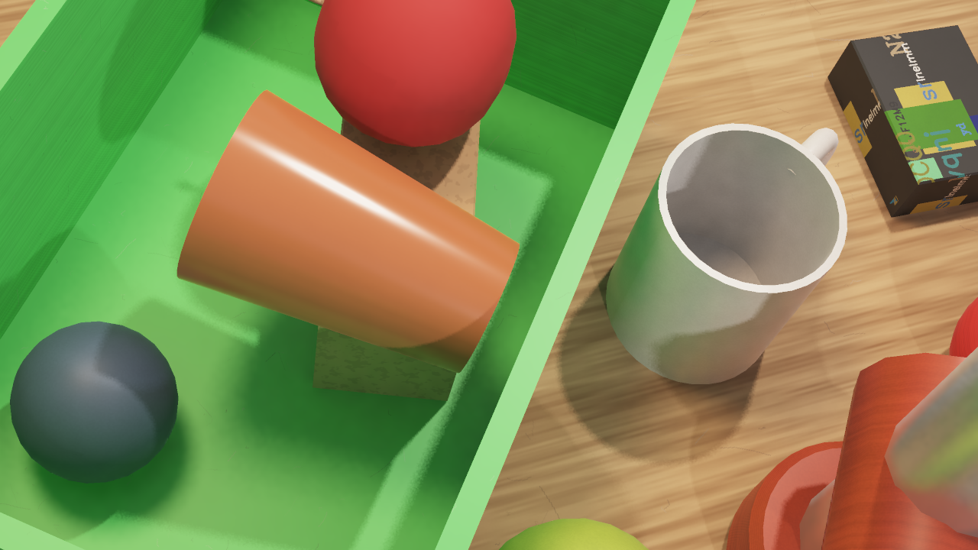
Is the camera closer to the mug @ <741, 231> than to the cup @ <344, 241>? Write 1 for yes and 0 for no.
0
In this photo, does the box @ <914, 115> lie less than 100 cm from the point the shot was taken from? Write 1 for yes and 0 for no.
1
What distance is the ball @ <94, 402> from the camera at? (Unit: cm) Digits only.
44.9
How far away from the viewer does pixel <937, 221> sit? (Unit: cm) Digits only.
60.5
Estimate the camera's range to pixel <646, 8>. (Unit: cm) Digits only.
52.8
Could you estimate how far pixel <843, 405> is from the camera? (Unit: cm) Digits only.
55.6
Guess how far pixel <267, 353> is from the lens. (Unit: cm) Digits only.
52.4
